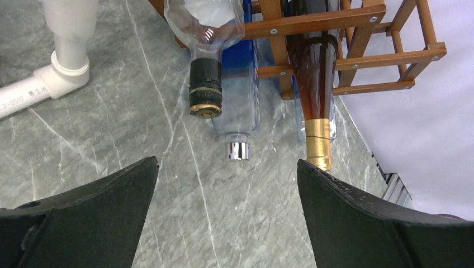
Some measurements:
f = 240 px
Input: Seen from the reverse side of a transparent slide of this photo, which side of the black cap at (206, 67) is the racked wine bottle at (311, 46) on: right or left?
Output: left
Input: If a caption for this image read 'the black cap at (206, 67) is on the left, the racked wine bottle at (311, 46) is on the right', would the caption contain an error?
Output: no
